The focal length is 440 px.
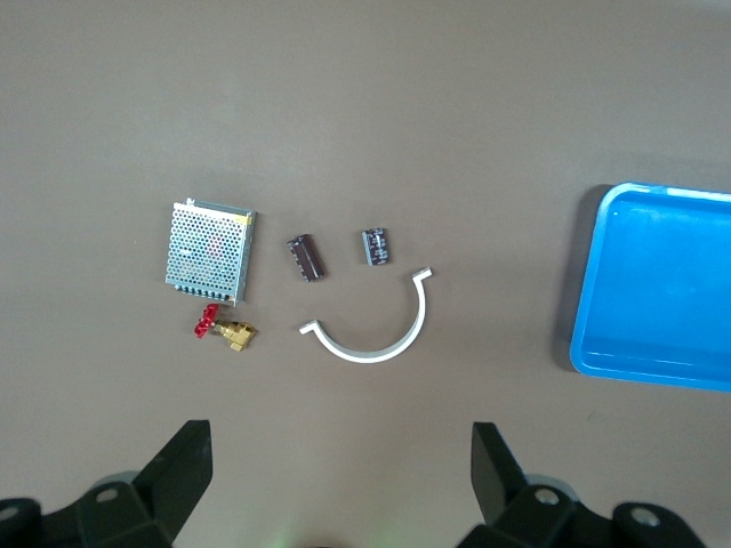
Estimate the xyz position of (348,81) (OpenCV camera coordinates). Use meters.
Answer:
(-0.027, -0.259, 0.578)

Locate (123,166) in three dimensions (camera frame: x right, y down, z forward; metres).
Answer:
(-0.338, -0.156, 0.605)

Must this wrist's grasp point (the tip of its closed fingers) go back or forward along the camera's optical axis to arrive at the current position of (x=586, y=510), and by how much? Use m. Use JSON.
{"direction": "back", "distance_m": 0.058}

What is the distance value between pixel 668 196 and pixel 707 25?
0.707 ft

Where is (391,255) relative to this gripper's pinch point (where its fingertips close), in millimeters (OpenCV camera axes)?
(41, -95, 451)

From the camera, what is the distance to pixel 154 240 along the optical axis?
622 millimetres

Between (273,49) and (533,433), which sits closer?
(273,49)

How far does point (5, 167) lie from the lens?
610mm

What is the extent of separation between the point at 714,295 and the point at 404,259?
43.2cm

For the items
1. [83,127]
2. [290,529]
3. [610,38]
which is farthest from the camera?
[290,529]

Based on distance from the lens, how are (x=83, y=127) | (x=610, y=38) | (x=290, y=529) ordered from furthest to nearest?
1. (x=290, y=529)
2. (x=83, y=127)
3. (x=610, y=38)

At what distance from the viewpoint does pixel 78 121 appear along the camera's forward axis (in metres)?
0.597

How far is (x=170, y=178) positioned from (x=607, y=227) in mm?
599

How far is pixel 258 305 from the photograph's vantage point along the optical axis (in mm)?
634

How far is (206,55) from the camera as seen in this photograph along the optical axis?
578 millimetres

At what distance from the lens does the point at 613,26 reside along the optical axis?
1.823ft

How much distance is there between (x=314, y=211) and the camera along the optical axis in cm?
60.9

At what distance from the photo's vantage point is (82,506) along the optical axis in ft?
0.332

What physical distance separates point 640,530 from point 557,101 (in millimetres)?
591

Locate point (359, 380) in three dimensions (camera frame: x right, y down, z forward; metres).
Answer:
(-0.015, 0.149, 0.648)

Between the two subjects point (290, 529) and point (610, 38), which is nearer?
point (610, 38)

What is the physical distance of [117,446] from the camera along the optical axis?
679 mm

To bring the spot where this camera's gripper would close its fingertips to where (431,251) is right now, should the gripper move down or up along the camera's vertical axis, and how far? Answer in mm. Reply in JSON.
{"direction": "up", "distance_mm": 100}

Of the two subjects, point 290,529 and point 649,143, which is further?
point 290,529

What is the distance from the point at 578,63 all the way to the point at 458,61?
0.154m

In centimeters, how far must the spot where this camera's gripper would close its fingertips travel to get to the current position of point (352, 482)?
57.0

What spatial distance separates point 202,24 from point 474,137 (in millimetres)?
384
